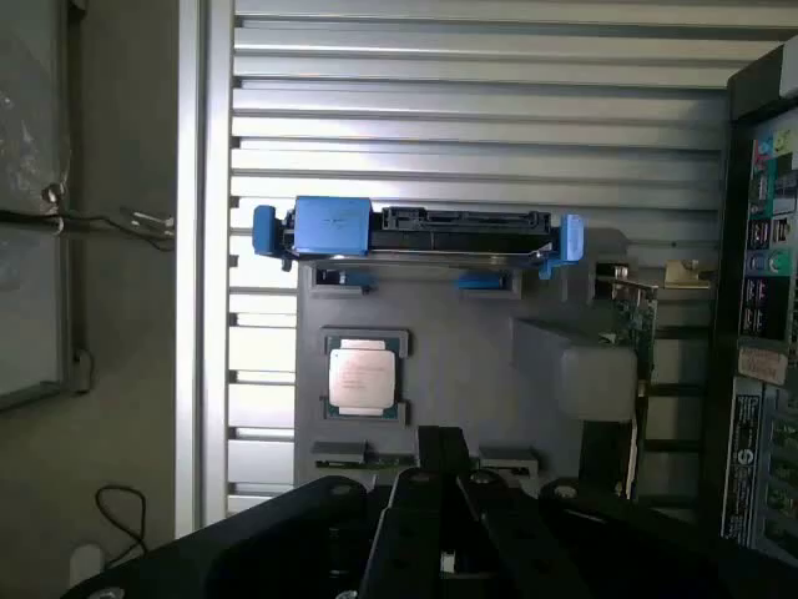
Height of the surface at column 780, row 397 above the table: 3 cm
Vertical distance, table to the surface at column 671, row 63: 0 cm
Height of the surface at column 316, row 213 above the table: 16 cm
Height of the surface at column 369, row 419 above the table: 2 cm
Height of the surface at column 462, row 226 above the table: 16 cm
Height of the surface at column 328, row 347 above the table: 2 cm
